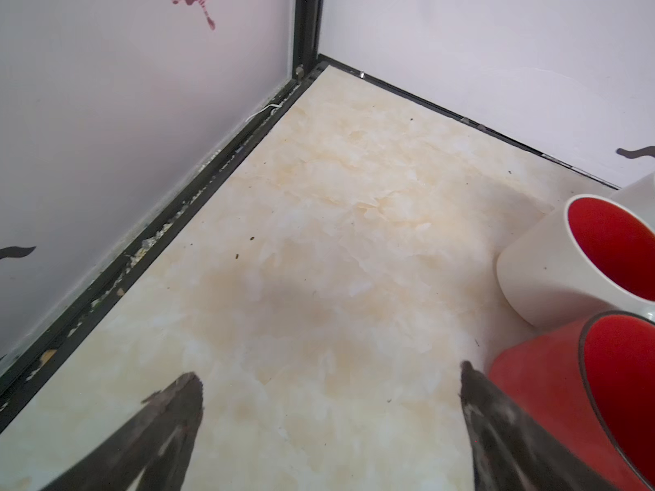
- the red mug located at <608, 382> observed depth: 18.7 centimeters
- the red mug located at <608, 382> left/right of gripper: Right
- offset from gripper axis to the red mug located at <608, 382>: 19.2 centimeters right; 8.1 centimeters down
